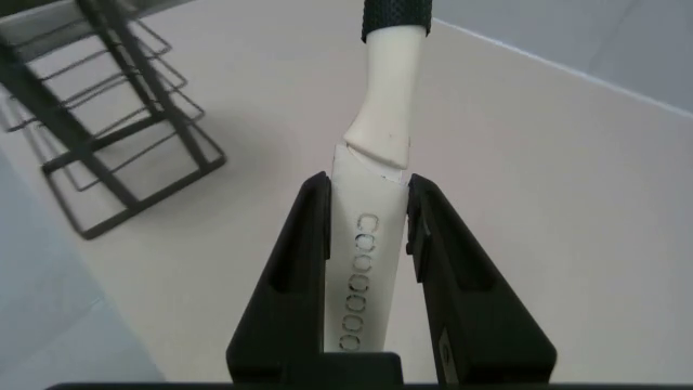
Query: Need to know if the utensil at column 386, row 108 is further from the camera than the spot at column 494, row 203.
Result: no
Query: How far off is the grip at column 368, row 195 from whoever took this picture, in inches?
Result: roughly 4.4 inches
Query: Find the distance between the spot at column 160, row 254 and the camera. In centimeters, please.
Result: roughly 30.1 centimeters
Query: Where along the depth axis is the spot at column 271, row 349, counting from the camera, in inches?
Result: roughly 2.5 inches
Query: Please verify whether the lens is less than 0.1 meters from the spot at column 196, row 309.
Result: no
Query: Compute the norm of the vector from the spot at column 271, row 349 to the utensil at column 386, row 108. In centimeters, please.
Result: roughly 7.5 centimeters
